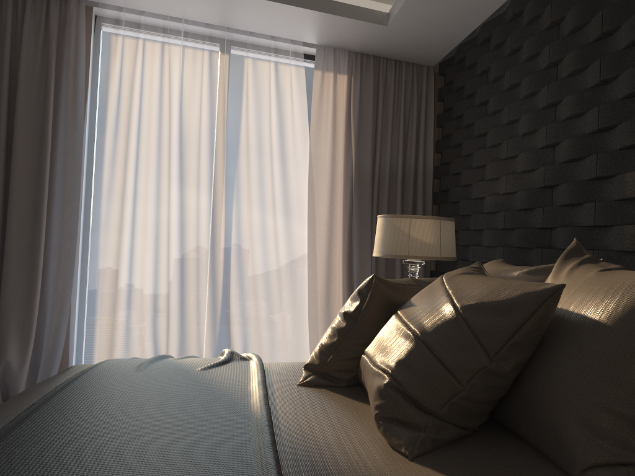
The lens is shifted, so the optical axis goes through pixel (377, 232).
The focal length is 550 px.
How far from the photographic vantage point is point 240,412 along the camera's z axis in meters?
1.38

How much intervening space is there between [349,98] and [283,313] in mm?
1641

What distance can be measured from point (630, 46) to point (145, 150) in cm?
285

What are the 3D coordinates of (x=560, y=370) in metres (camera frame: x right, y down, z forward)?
(0.40, 0.30, 1.20)

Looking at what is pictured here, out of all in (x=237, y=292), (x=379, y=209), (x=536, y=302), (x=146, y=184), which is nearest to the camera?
(x=536, y=302)

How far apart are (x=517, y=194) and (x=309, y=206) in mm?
1603

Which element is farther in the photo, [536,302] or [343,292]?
[343,292]

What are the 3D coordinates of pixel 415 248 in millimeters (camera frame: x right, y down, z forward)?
(197, 84, 2804)

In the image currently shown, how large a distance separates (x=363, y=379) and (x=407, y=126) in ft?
9.68

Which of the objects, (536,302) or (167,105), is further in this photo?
(167,105)

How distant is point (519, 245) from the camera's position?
2.83m

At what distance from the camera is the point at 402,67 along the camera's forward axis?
13.8 ft

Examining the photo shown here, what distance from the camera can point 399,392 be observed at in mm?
1277

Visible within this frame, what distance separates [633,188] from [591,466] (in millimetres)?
1245

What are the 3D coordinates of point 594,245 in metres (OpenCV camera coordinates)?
(0.91, 0.05, 2.29)

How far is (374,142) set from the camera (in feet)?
13.7

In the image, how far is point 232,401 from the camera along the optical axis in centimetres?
147

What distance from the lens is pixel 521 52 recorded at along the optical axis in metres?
2.99

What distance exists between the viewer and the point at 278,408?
4.92 ft

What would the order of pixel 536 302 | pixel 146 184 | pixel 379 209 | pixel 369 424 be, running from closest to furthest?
pixel 536 302 → pixel 369 424 → pixel 146 184 → pixel 379 209

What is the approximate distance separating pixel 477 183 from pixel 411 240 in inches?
32.1

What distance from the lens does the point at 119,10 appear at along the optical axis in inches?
136

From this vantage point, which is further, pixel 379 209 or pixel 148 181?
pixel 379 209
